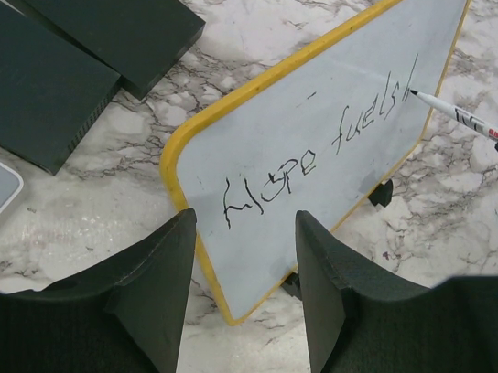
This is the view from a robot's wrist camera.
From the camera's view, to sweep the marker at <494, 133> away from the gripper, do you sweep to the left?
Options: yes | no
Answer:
no
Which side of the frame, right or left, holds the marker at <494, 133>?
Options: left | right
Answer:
right
